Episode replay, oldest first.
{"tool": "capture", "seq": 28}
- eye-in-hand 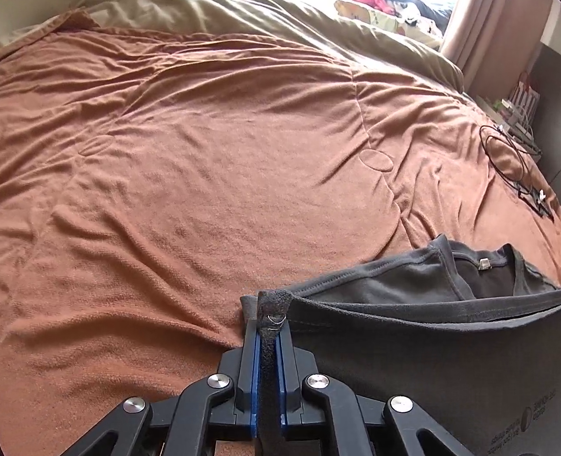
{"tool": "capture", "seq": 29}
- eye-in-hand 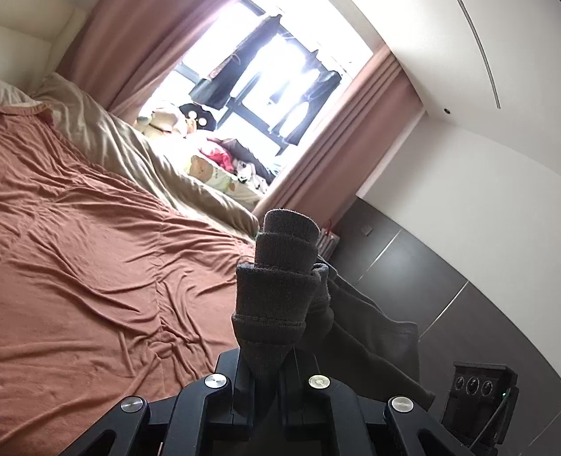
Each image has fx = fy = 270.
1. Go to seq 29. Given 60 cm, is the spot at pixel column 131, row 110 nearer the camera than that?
Nope.
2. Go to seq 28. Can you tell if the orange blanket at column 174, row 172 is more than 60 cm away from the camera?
Nope.
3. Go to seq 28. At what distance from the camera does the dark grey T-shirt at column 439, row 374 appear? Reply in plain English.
The dark grey T-shirt at column 439, row 374 lies at roughly 13.2 cm from the camera.
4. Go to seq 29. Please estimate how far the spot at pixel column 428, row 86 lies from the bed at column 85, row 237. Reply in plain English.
The real-world distance between the spot at pixel column 428, row 86 and the bed at column 85, row 237 is approximately 246.9 cm.
